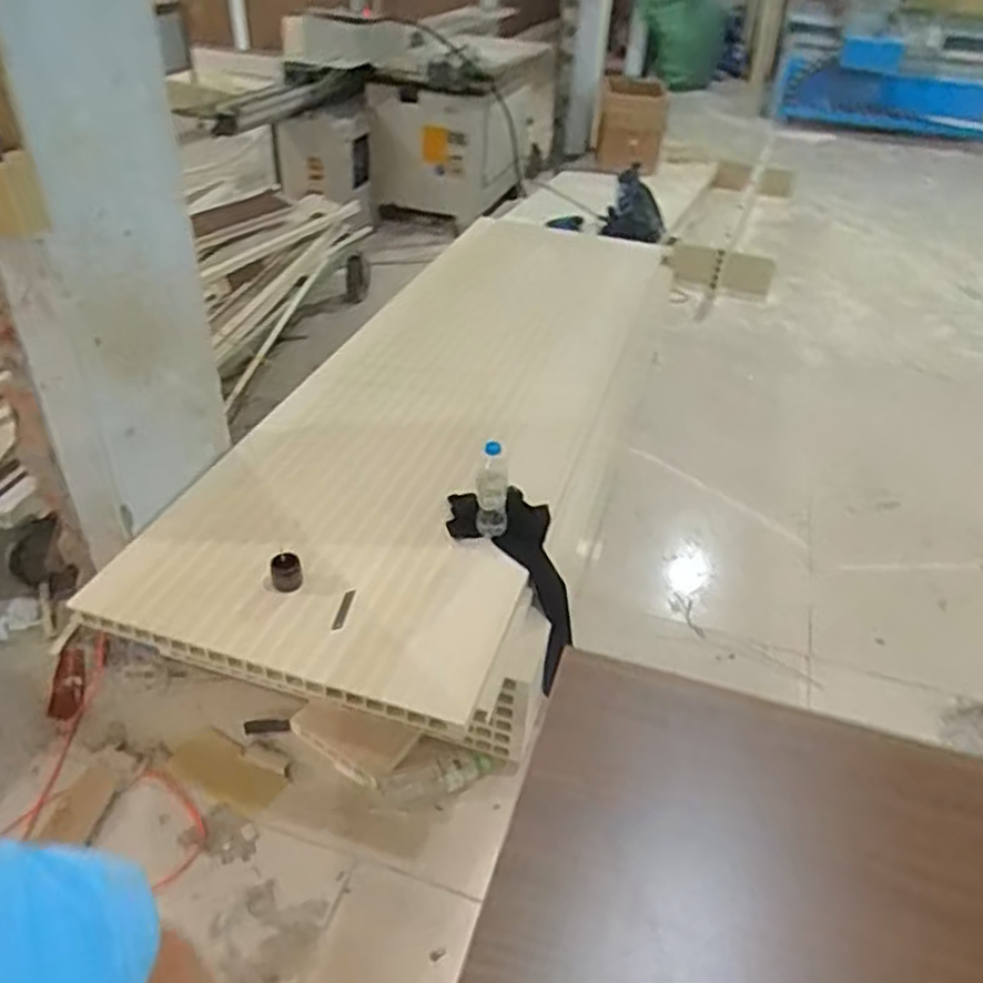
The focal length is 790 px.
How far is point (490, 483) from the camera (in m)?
1.57
